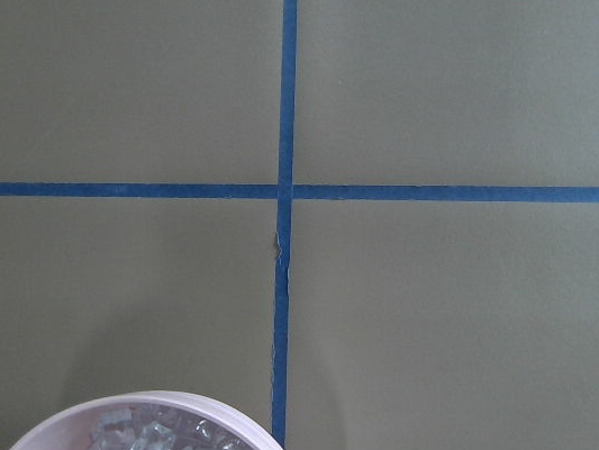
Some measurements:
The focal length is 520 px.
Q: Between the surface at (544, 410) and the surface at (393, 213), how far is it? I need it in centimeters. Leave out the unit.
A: 16.0
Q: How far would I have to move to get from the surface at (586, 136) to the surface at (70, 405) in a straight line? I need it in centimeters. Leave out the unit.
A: 40.2
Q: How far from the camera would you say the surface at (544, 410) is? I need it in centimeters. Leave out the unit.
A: 33.9
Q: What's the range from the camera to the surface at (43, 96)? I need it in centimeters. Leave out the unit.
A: 38.6
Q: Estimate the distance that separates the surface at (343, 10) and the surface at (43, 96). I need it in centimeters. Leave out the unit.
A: 23.0
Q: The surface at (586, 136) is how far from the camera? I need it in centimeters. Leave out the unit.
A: 34.0
